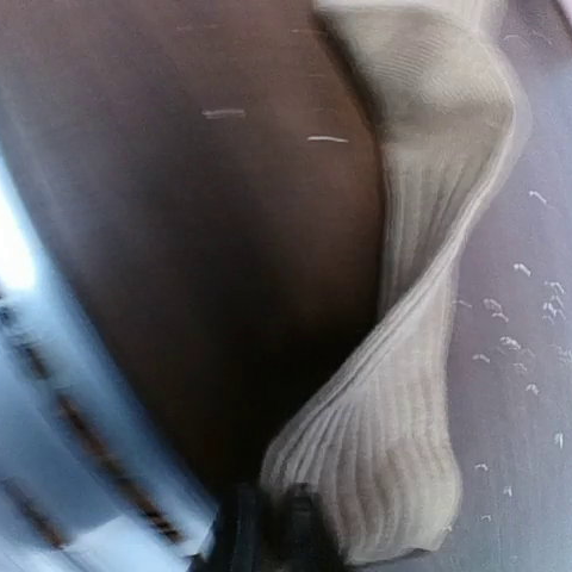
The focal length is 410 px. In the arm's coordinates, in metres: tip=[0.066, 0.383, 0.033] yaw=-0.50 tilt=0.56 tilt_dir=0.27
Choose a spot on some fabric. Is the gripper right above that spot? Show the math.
Fabric: pixel (368, 443)
Where the gripper would land: (265, 490)
Offset right in the image ≈ 0.031 m
Offset up in the image ≈ 0.008 m
Image right, in the arm's axes = (cos(yaw), sin(yaw)) = (cos(-0.50), sin(-0.50)) = (0.878, -0.479)
Image up, in the arm's axes = (-sin(yaw), cos(yaw)) = (0.479, 0.878)
Move = offset right × image right + offset up × image up = 0.031 × (0.878, -0.479) + 0.008 × (0.479, 0.878) = (0.031, -0.008) m
Goal = tip + move = (0.066, 0.383) + (0.031, -0.008) = (0.097, 0.375) m
Distance to move = √(0.031² + (-0.008)²) = 0.032 m
Lined up (within 0.02 m)? 0.032 ≥ 0.02, so no
